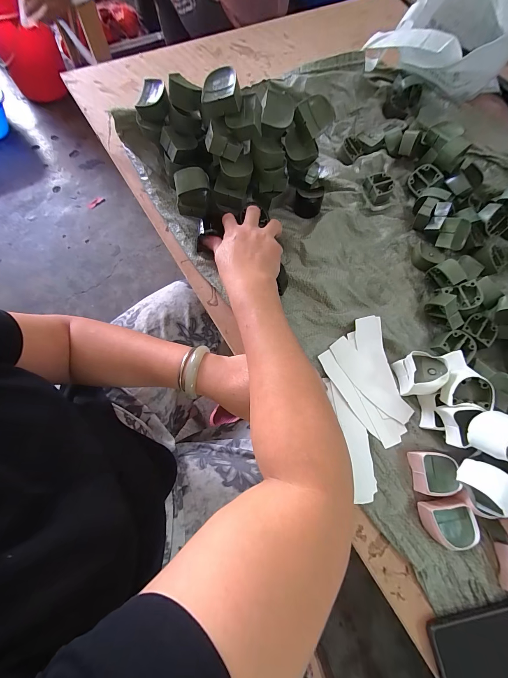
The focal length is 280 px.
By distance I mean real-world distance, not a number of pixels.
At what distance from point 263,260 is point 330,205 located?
0.218 meters

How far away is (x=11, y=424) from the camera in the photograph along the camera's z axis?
0.710 feet

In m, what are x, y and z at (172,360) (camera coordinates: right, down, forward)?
(-0.107, 0.027, 0.356)

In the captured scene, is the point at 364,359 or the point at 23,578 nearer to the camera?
the point at 23,578

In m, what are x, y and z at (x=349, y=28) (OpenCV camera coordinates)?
(0.236, -0.772, 0.665)

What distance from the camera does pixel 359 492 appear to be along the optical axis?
0.333m

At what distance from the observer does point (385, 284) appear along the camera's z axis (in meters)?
0.429

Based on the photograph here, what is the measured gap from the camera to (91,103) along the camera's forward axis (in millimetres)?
514

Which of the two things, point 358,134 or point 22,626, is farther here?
point 358,134

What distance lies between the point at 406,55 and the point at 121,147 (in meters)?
0.514

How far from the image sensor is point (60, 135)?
1442 millimetres

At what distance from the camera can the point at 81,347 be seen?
36.2cm

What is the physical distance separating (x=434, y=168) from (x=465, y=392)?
0.381 m

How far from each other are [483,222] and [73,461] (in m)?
0.648

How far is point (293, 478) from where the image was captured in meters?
0.213

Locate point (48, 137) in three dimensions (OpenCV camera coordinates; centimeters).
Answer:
(-112.9, -111.0, 145.9)

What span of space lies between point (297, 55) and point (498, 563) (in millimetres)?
989

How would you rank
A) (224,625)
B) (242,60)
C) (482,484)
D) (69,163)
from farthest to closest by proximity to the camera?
(69,163) > (242,60) > (482,484) > (224,625)

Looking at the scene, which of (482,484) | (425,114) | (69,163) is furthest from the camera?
(69,163)

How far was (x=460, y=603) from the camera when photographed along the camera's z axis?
314 mm

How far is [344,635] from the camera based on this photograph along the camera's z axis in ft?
2.789

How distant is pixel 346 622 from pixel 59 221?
1.891 metres

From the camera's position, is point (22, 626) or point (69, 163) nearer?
point (22, 626)
